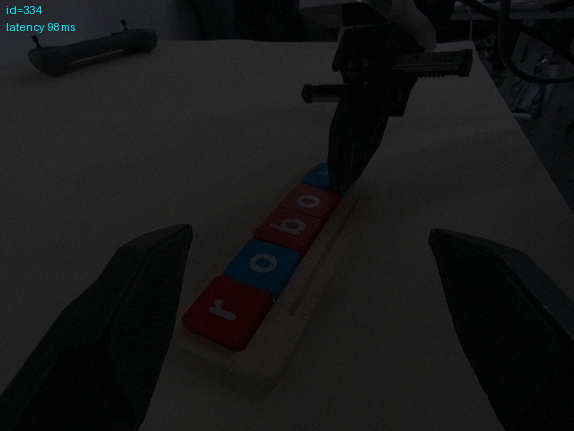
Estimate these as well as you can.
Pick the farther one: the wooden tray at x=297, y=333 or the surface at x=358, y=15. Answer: surface at x=358, y=15
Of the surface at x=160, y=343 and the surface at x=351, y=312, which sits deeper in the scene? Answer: surface at x=351, y=312
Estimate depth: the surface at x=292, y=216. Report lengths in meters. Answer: 0.220
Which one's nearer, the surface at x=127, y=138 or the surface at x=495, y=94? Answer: surface at x=127, y=138
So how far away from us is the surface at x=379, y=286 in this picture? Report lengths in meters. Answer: 0.185
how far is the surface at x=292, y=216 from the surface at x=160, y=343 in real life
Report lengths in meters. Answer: 0.149
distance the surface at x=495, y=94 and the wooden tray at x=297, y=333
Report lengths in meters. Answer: 0.431
